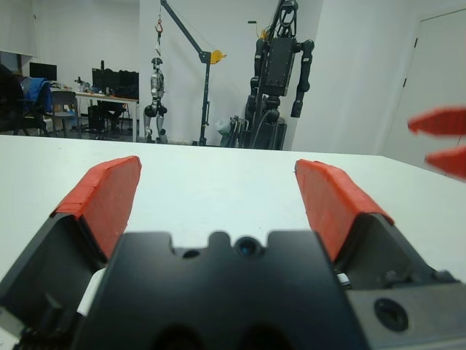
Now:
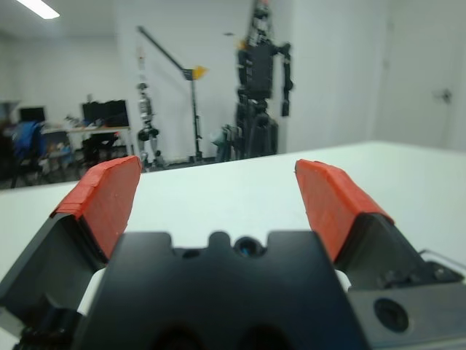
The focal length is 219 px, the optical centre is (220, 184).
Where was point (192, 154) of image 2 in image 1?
[196, 139]
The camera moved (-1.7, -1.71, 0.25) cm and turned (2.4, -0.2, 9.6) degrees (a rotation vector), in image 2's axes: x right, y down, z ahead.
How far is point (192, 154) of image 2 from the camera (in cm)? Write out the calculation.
Match in image 1: (196, 139)
Lens distortion: small
With the camera's turn undone = (196, 139) rotated by (-2.4, 0.2, -9.6) degrees = (191, 153)
Disparity in x = 191 - 192 = -1 px, too small to triangulate
Estimated depth: about 286.5 cm
